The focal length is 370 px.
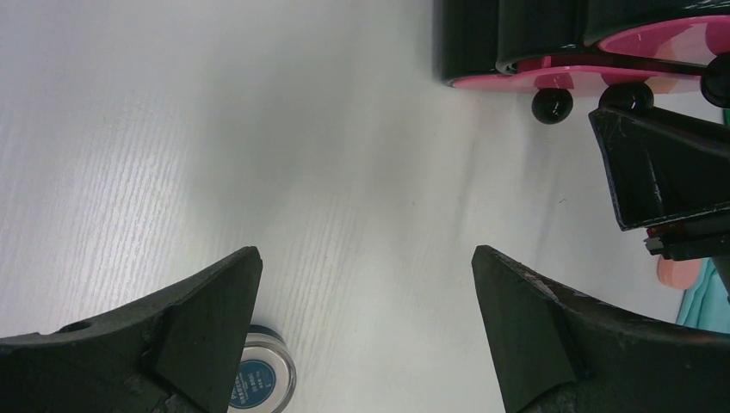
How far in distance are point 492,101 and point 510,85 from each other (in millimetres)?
50

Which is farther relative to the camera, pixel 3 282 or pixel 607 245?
pixel 607 245

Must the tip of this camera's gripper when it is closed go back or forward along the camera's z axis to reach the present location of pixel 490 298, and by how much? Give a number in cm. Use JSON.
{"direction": "back", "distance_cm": 1.9}

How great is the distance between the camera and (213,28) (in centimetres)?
22.7

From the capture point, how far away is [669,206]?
0.684ft

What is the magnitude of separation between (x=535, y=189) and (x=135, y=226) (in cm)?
32.2

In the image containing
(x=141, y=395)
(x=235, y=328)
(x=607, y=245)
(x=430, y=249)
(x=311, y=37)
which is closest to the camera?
(x=141, y=395)

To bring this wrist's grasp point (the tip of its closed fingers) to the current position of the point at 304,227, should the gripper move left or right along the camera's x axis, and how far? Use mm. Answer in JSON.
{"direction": "left", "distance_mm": 46}

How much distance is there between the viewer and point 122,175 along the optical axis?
21.9 centimetres

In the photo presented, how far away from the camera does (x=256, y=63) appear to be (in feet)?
0.79

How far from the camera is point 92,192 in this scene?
215mm

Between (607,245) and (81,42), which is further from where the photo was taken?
(607,245)

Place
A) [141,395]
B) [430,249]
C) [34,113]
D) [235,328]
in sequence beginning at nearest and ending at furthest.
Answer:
[141,395] < [235,328] < [34,113] < [430,249]

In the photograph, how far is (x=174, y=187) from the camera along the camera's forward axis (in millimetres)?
231

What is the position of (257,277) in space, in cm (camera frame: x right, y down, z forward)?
(-4.7, 2.9, 15.5)

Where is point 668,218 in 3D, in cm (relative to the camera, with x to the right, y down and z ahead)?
(16.7, 0.6, 20.6)

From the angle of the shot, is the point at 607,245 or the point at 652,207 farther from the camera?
the point at 607,245

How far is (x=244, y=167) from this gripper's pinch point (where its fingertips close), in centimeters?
13.4

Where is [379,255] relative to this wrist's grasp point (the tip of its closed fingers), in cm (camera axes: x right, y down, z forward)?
(0.8, 1.8, 14.3)

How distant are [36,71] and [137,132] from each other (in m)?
0.05

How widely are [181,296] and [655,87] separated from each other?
296 mm

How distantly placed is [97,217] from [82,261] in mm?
28

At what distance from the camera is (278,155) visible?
0.25 metres

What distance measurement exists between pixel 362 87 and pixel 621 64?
0.16 metres

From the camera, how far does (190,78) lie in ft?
0.74

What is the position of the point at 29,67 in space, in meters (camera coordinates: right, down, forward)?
(-0.182, -0.075, 0.197)

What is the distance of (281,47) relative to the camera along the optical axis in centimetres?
24.4
